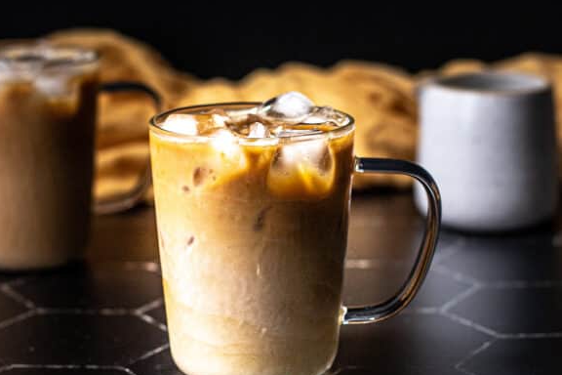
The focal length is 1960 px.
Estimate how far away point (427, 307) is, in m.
0.895
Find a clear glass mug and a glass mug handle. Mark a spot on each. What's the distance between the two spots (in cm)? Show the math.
Clear glass mug: pixel (262, 247), depth ~ 75.9 cm
Glass mug handle: pixel (422, 249), depth ~ 79.6 cm
Gap across the image ~ 6.5 cm
Depth gap = 79.6 - 75.9 = 3.7 cm
Straight-line distance = sqrt(gap across the image**2 + depth gap**2) = sqrt(6.5**2 + 3.7**2) = 7.5 cm
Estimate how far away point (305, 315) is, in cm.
77.4
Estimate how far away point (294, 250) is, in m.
0.763
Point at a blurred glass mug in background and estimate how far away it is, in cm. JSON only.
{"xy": [23, 150], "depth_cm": 91.4}
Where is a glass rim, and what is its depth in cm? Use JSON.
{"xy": [244, 141], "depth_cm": 75.0}
